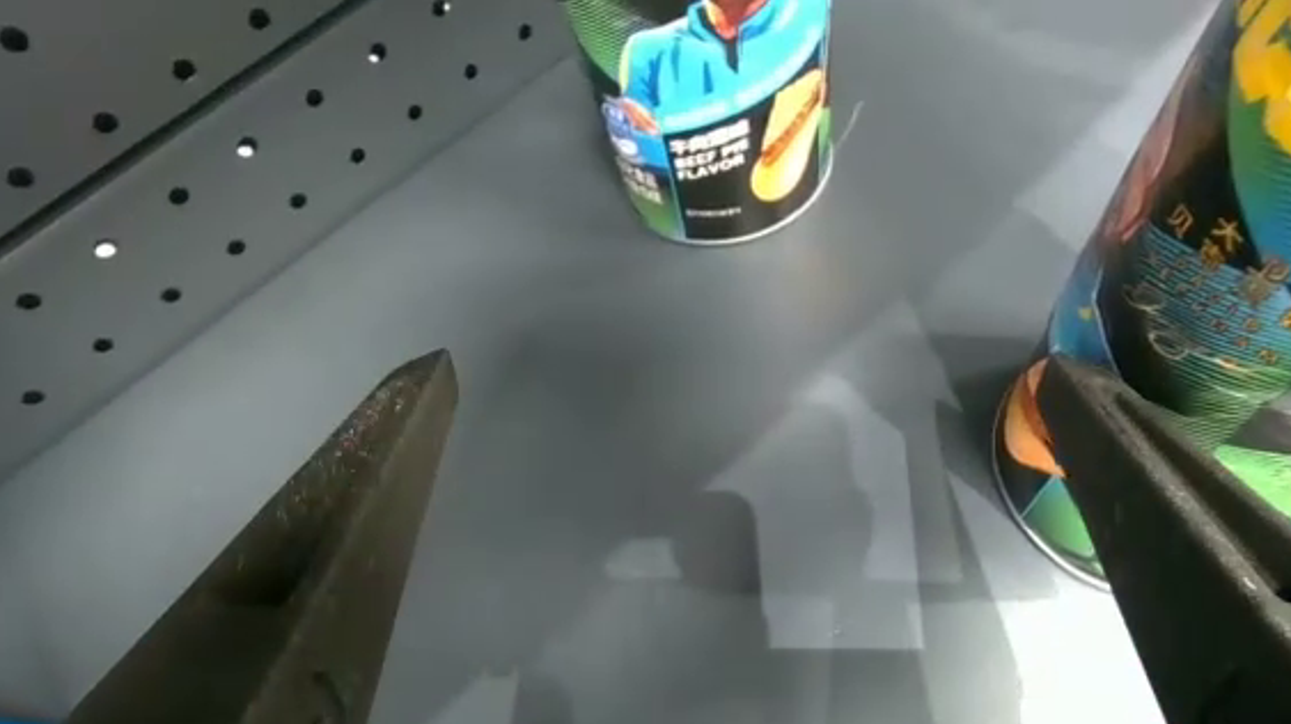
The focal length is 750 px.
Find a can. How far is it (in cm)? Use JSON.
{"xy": [705, 65], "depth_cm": 17.1}
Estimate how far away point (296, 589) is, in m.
0.080
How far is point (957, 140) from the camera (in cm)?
22.8
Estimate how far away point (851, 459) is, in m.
0.186
